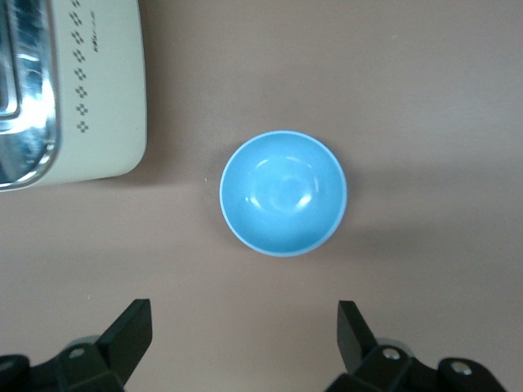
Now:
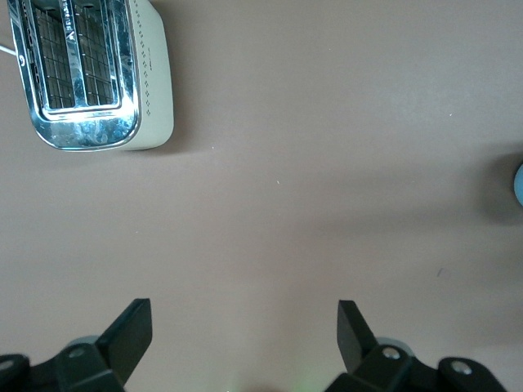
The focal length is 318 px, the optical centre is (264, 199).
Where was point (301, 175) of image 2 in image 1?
[340, 226]
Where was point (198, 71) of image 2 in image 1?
[188, 63]
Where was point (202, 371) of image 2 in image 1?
out of view
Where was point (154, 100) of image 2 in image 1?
[101, 105]
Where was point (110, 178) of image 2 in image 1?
[53, 218]
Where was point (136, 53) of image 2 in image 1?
[54, 14]
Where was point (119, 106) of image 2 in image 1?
[17, 113]
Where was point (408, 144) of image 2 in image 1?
[508, 185]
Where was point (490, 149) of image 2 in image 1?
out of view
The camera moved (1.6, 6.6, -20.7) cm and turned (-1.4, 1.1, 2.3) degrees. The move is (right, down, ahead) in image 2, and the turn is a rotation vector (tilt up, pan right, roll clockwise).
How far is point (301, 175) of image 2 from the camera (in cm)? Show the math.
In image 1: (340, 226)
Lens distortion: small
Without the rotation = (340, 226) rotated by (1.4, -1.1, -2.3) degrees = (334, 215)
Disparity in y = 215 - 175 = 40 px
Pixels from centre = 215 - 199 = 16 px
Depth = (focal length * move down - pixels from centre * move ahead) / disparity = (318 * 6.6 - 16 * (-20.7)) / 40 = (2098.8 - (-331.2)) / 40 = 2430 / 40 = 60.8 cm
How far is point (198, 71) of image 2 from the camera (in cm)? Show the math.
In image 1: (188, 63)
Lens distortion: small
Without the rotation = (188, 63) rotated by (1.4, -1.1, -2.3) degrees = (175, 56)
Disparity in x = 175 - 198 = -23 px
Pixels from centre = 175 - 264 = -89 px
Depth = (focal length * move right - pixels from centre * move ahead) / disparity = (318 * 1.6 - (-89) * (-20.7)) / (-23) = (508.8 - 1842.3) / (-23) = -1333.5 / (-23) = 58.0 cm
